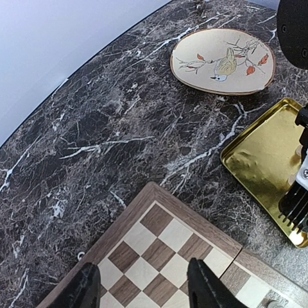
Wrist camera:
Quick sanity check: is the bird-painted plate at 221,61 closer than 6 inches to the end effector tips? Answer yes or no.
No.
